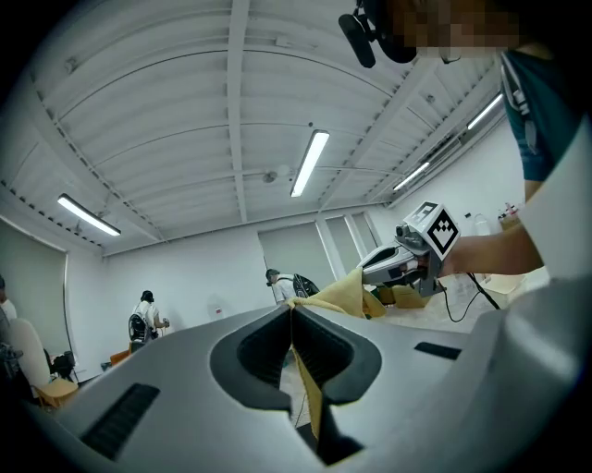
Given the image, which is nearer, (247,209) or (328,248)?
(247,209)

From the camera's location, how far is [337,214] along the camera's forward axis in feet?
13.62

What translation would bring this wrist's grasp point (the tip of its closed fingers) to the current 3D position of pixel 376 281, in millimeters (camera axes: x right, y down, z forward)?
(132, 24, 103)

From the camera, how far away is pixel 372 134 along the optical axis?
1.73 metres

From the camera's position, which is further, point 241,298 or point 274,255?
point 274,255

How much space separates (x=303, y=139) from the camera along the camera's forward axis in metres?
1.71

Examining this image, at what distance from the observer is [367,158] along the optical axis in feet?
8.01

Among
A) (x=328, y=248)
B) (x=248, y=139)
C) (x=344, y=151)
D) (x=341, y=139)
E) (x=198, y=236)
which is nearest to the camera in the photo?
(x=248, y=139)

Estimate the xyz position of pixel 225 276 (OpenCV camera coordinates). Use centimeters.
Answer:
(-146.6, 86.2, 271.9)

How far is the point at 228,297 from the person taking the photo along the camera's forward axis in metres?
2.58

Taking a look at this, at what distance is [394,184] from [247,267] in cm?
495.7

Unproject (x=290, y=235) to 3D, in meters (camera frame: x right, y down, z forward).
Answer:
(-0.097, -0.025, 3.612)

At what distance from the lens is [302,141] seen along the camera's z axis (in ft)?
5.68

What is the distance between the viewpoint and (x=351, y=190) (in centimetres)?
365.5

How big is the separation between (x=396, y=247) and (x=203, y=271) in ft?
10.75

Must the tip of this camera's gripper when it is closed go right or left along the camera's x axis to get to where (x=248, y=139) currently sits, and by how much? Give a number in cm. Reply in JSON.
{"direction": "left", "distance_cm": 56.9}

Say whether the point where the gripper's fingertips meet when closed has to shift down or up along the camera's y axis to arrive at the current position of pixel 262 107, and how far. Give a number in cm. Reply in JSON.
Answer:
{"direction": "up", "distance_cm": 139.3}

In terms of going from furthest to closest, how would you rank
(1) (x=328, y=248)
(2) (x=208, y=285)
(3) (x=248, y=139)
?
(1) (x=328, y=248)
(2) (x=208, y=285)
(3) (x=248, y=139)

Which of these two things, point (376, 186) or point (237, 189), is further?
point (376, 186)

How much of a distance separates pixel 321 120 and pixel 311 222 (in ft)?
8.84

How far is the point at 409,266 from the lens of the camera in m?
0.19

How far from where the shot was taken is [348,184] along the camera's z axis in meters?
3.27

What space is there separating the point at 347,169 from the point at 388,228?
345.3 cm

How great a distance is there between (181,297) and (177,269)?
0.62 meters

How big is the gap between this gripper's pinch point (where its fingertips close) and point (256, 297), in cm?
301.9

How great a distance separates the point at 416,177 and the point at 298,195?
13.762 feet

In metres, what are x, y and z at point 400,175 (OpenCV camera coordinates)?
(2.818, -1.599, 3.012)
